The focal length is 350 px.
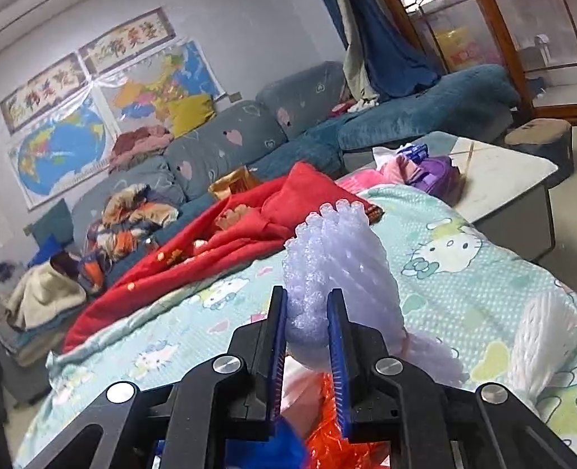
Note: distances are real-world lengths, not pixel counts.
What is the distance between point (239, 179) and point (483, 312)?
0.879m

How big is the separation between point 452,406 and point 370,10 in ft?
9.329

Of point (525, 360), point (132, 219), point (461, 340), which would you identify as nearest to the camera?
point (525, 360)

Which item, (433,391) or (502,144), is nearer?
(433,391)

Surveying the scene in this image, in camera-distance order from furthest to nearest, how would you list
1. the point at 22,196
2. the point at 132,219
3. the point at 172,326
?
the point at 22,196 → the point at 132,219 → the point at 172,326

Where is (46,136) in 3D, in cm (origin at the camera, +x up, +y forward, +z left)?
(82.3, 242.0, 217.2)

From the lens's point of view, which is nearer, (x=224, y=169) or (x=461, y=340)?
(x=461, y=340)

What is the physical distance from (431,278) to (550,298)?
0.177 metres

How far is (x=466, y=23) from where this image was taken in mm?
1914

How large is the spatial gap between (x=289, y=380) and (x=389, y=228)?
310 mm

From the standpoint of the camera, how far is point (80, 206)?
2.498 meters

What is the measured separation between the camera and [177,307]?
25.08 inches

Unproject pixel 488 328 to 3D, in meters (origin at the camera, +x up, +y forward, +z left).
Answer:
(-0.082, 0.247, -0.166)

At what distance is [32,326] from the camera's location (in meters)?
1.811

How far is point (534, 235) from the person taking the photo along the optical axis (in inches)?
28.84

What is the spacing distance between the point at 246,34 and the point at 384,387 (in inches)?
139.94

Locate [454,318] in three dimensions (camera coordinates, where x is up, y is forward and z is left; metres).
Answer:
(-0.079, 0.284, -0.151)

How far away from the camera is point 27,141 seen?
7.725ft

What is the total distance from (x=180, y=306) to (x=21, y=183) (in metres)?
2.873

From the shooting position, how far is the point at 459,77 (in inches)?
69.36

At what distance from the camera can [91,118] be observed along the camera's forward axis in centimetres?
256.0

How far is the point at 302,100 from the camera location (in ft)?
9.500

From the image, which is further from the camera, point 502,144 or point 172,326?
point 502,144
